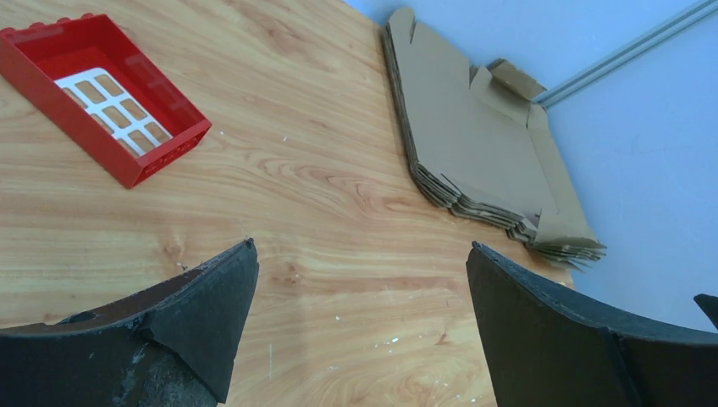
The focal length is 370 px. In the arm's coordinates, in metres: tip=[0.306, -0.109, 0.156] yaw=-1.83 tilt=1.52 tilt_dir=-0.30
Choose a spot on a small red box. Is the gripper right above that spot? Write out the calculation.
Small red box: pixel (75, 67)
Going straight down, the gripper lands at: (217, 330)
Offset right in the image ≈ -0.139 m
Offset up in the image ≈ 0.145 m
Image right, in the arm's axes = (cos(yaw), sin(yaw)) = (cos(-1.83), sin(-1.83)) = (-0.256, -0.967)
Image up, in the arm's axes = (-sin(yaw), cos(yaw)) = (0.967, -0.256)
Move = offset right × image right + offset up × image up = -0.139 × (-0.256, -0.967) + 0.145 × (0.967, -0.256) = (0.176, 0.097) m
Target = tip + move = (0.306, -0.109) + (0.176, 0.097) = (0.482, -0.012) m
Length of the move = √(0.176² + 0.097²) = 0.201 m
Lined up (within 0.02 m)? 0.201 ≥ 0.02, so no
